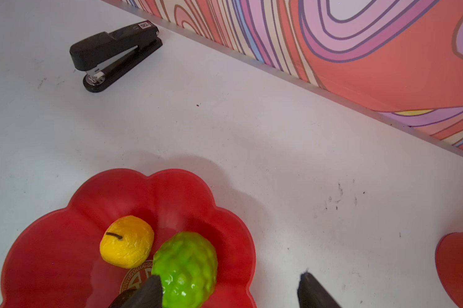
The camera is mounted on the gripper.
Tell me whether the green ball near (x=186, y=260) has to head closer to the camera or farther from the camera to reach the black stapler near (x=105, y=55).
farther
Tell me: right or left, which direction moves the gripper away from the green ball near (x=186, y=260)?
right
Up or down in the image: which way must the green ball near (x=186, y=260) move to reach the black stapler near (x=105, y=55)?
up
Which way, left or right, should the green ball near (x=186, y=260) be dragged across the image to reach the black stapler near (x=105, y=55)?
left
